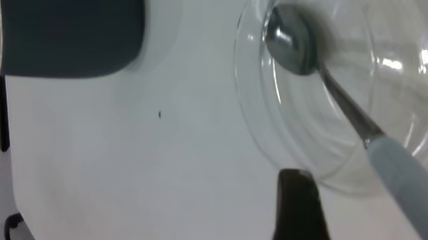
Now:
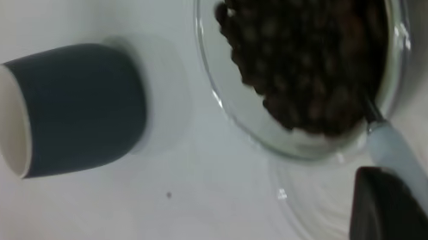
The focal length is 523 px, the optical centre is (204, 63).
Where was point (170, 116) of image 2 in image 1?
[165, 25]
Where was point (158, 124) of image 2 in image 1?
[154, 37]
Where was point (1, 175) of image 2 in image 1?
[40, 116]
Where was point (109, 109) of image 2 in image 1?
[97, 10]
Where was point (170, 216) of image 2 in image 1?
[161, 143]
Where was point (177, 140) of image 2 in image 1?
[170, 53]
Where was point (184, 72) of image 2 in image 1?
out of view
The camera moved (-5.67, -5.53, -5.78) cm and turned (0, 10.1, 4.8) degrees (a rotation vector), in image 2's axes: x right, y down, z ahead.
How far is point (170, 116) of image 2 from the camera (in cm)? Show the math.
Match in image 1: (165, 25)
Lens distortion: small
Without the rotation = (165, 25) rotated by (0, -10.1, -4.8) degrees = (67, 31)
Disparity in x = 67 - 170 = -103 px
Pixels from centre = 67 - 204 = -137 px
Depth = (focal length * move right - pixels from centre * move ahead) / disparity = (523 * (-5.67) - (-137) * (-5.78)) / (-103) = (-2965.41 - 791.86) / (-103) = -3757.27 / (-103) = 36.5 cm
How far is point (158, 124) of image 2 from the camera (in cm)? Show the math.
Match in image 1: (154, 37)
Lens distortion: small
Without the rotation = (154, 37) rotated by (0, -10.1, -4.8) degrees = (56, 44)
Disparity in x = 56 - 158 = -102 px
Pixels from centre = 56 - 204 = -148 px
Depth = (focal length * move right - pixels from centre * move ahead) / disparity = (523 * (-5.67) - (-148) * (-5.78)) / (-102) = (-2965.41 - 855.44) / (-102) = -3820.85 / (-102) = 37.5 cm
